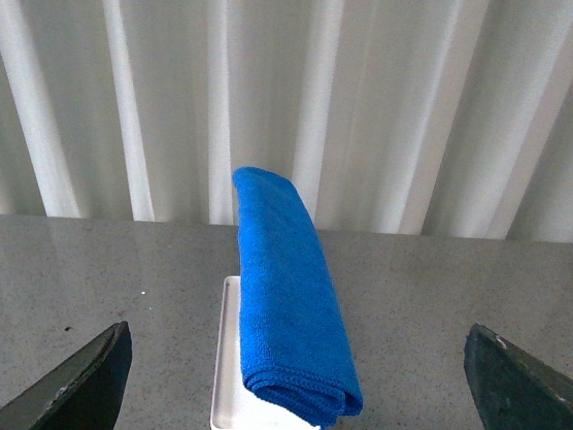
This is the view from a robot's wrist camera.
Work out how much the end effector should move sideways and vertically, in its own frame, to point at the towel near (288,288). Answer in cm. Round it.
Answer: Right by 2 cm, down by 14 cm
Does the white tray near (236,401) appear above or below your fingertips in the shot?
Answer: Below
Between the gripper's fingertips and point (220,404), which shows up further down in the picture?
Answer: Point (220,404)
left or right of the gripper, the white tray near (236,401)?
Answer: Left
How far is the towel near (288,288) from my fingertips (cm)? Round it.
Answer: 27 cm
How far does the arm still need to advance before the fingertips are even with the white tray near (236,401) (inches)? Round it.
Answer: 8 in
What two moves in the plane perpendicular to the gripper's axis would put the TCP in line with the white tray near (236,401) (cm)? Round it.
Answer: Left by 3 cm, down by 26 cm
